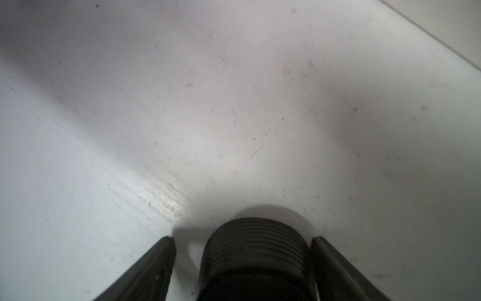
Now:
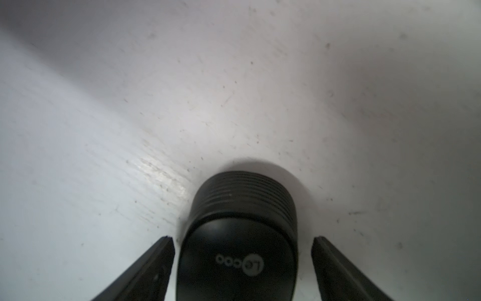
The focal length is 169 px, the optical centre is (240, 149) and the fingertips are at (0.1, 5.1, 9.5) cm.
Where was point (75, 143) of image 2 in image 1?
[97, 181]
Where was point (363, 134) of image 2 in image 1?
[388, 195]
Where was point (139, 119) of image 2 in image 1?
[167, 162]
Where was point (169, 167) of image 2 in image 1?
[192, 214]
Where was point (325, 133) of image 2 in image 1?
[350, 192]
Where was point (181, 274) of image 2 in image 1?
out of view
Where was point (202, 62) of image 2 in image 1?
[235, 114]
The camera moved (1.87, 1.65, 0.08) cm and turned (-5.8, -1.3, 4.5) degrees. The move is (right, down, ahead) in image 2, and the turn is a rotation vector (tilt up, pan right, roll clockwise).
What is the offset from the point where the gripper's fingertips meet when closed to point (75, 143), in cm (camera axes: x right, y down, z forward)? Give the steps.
Match in image 1: (97, 181)
Lens distortion: small
With the camera's turn undone = (97, 181) rotated by (5.8, 1.3, -4.5) degrees = (108, 174)
Shift in x = 108 - 75 = 33 px
Pixels from centre = 108 - 240 = -132 px
Depth = (focal length × move right - pixels from centre × move ahead) / shift = (169 × 1.87 - (-132) × 0.08) / 33 = (316.03 - (-10.56)) / 33 = 326.59 / 33 = 9.9 cm
Right of the camera = (x - centre x) × depth / focal length = (75 - 240) × 9.9 / 169 = -9.7 cm
Down from the camera = (y - centre y) × depth / focal length = (143 - 149) × 9.9 / 169 = -0.4 cm
Offset = (right, down, depth) - fingertips = (-9.7, -0.4, 9.9) - (0.1, 5.1, 9.5) = (-9.8, -5.5, 0.4) cm
If I closed now, would that point be between the fingertips? no
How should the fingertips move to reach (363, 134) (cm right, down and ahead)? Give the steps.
Match in image 1: (388, 195)
Lens distortion: small, but non-square pixels can throw off triangulation
Estimated depth ≈ 9.7 cm
Right of the camera = (x - centre x) × depth / focal length = (363 - 240) × 9.7 / 169 = 7.1 cm
Down from the camera = (y - centre y) × depth / focal length = (134 - 149) × 9.7 / 169 = -0.9 cm
Offset = (right, down, depth) - fingertips = (7.1, -0.9, 9.7) - (0.1, 5.1, 9.5) = (7.0, -6.0, 0.2) cm
If I closed now, would that point be between the fingertips? no
